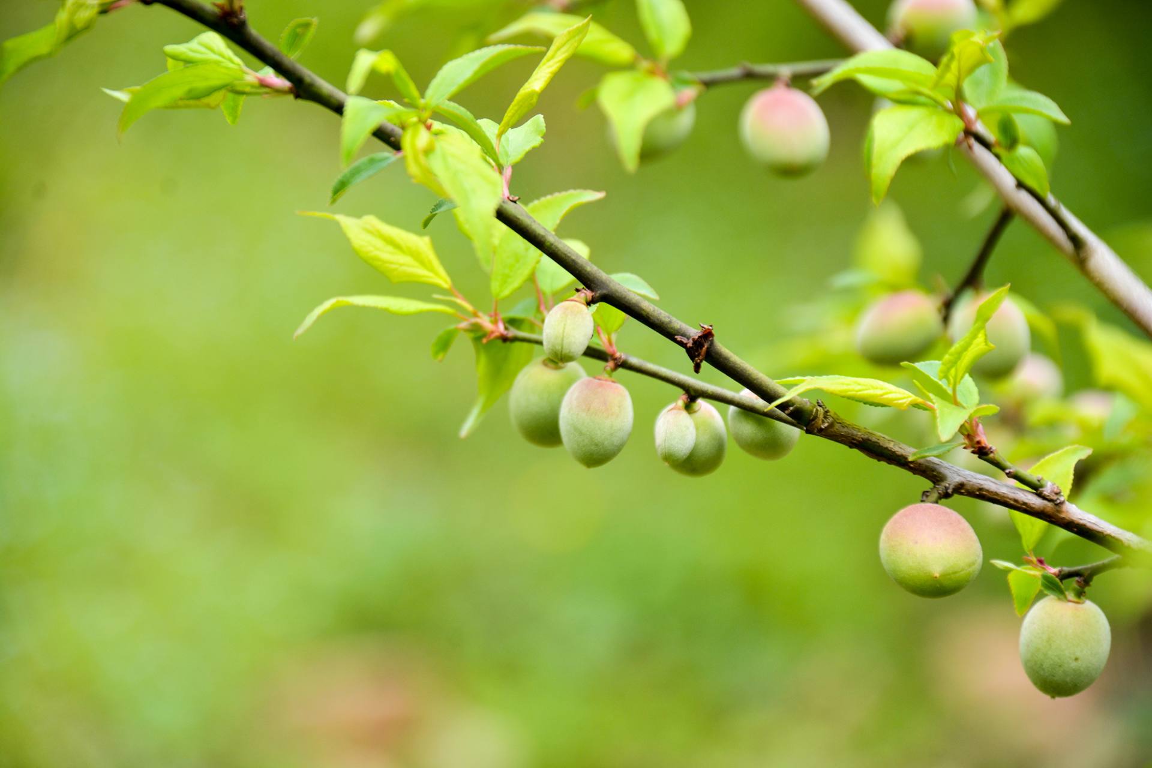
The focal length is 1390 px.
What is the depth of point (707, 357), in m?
0.266
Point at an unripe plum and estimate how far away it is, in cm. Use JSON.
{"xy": [930, 551], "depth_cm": 27.8}
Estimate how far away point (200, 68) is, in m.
0.259
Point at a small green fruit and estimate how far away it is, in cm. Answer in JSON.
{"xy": [1065, 645], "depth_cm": 28.6}
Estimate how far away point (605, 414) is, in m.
0.288
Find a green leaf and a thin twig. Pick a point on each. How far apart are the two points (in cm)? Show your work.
Green leaf: pixel (374, 305), depth ≈ 29.0 cm
Thin twig: pixel (978, 261), depth ≈ 39.1 cm
Difference in the image plane ≈ 15.6 cm
Depth difference = 39.1 − 29.0 = 10.1 cm
Distance = √(difference in the image plane² + depth difference²) = √(15.6² + 10.1²) = 18.6 cm
